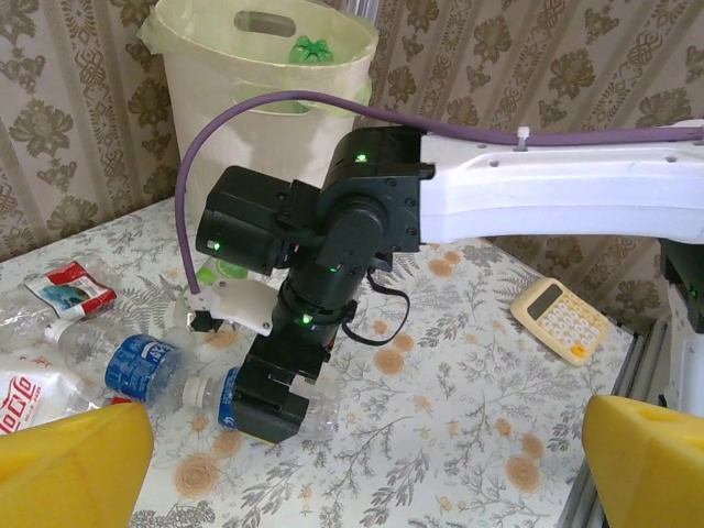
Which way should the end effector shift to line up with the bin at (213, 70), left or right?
left
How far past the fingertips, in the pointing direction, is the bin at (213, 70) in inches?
16.2
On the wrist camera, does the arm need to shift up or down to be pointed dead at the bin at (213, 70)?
up
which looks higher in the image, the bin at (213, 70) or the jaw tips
the bin at (213, 70)
